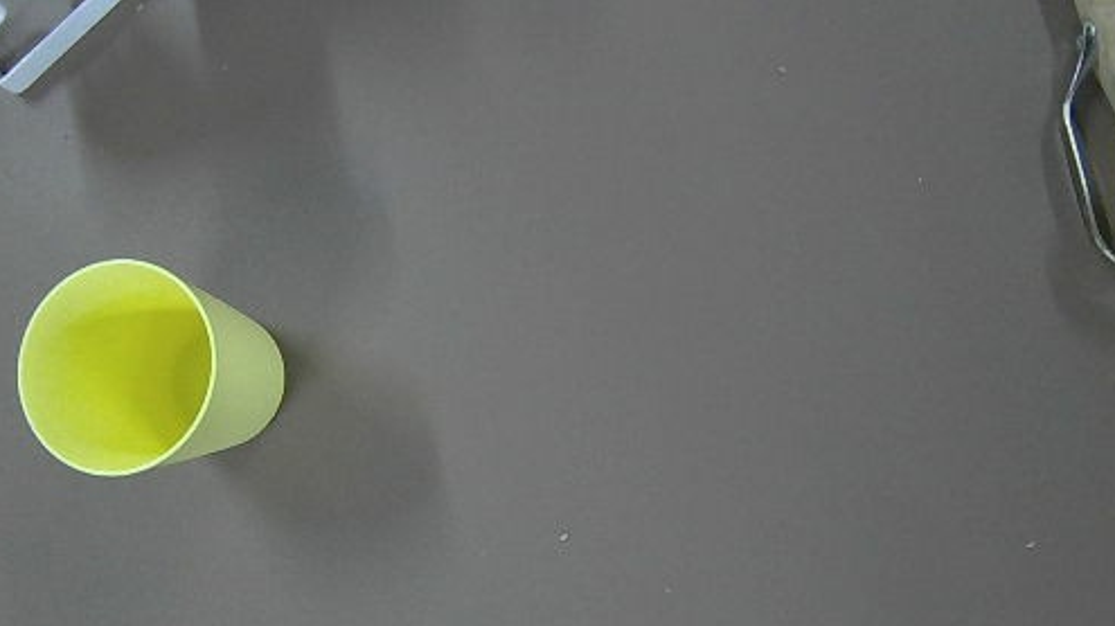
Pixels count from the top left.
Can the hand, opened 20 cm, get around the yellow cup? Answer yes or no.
Yes

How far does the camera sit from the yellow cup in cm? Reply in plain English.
Judging by eye, the yellow cup is 42.5 cm from the camera.

